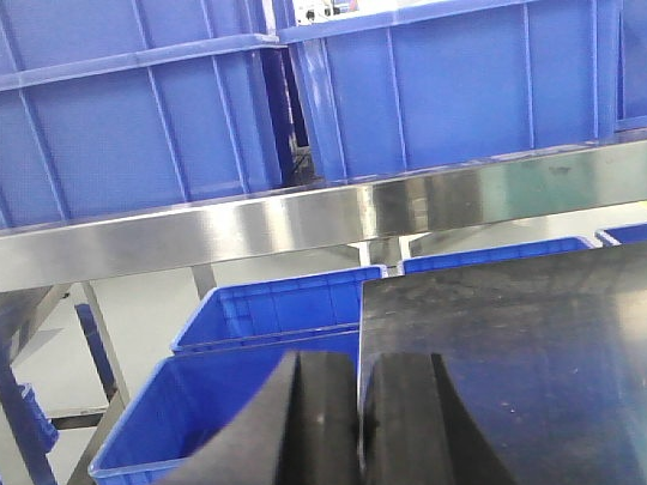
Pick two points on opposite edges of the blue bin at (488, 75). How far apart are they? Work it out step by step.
Actual size: about 32.4 cm
Endpoints: (303, 107), (616, 54)
Apparent size = sqrt((616 - 303)^2 + (107 - 54)^2) = 317 px
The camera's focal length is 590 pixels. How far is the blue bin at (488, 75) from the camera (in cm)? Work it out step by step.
Distance from the camera = focal length * actual size / apparent size = 590 * 32.4 / 317 = 60.3 cm
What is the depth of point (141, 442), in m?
0.92
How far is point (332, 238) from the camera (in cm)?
60.1
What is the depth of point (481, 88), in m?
0.61
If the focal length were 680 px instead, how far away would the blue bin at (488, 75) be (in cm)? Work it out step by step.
Distance from the camera = focal length * actual size / apparent size = 680 * 32.4 / 317 = 69.5 cm
